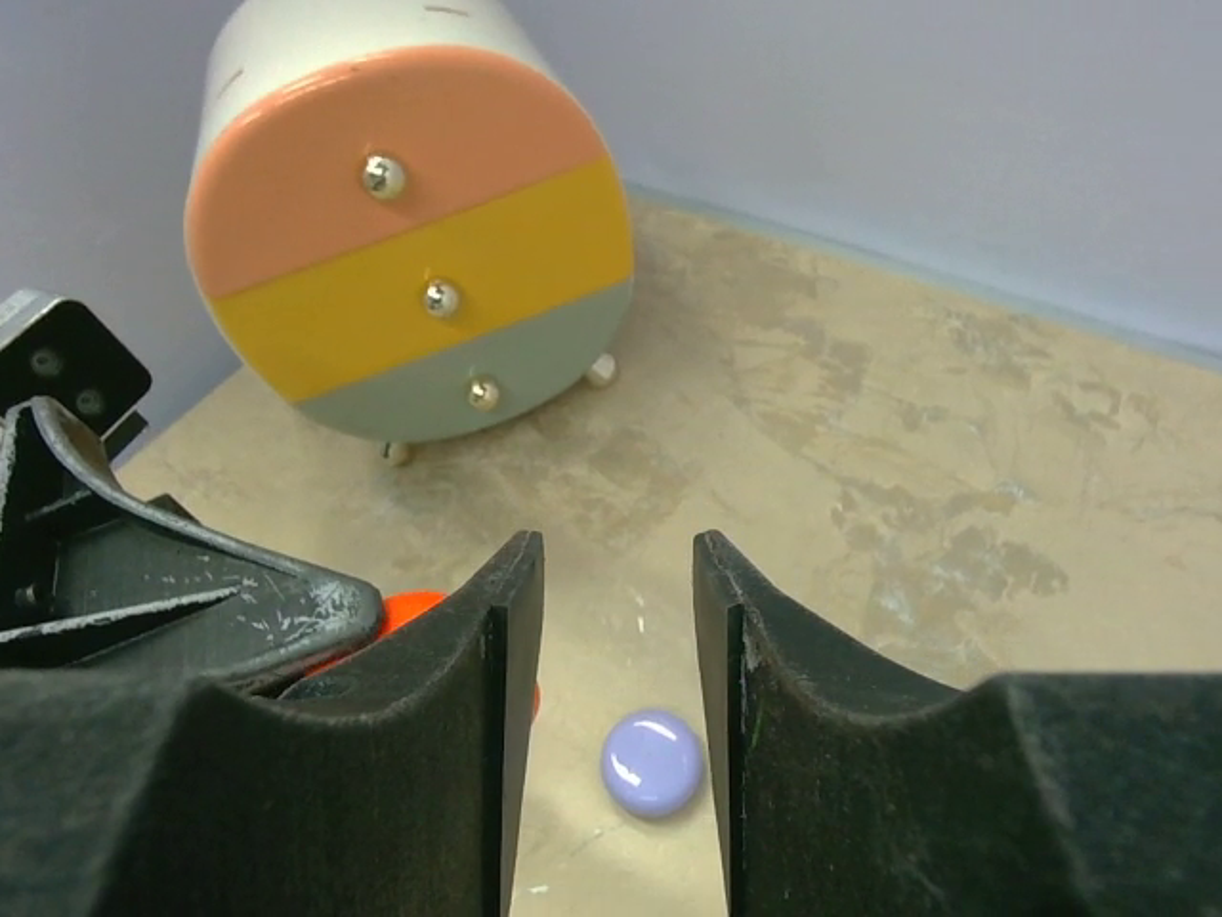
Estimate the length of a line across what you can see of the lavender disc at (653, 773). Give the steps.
Actual size ≈ 5.0 cm
Opposite edges: (653, 709), (653, 818)
Size in pixels = 818 - 709 = 109 px
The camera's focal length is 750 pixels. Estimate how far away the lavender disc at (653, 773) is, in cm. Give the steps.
Depth = focal length · actual size / size in pixels = 750 · 5.0 / 109 = 34.4 cm
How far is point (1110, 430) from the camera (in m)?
0.441
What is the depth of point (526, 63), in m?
0.351
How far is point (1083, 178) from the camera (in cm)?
45.0
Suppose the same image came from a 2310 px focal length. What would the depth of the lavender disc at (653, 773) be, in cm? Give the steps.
Depth = focal length · actual size / size in pixels = 2310 · 5.0 / 109 = 106.0 cm
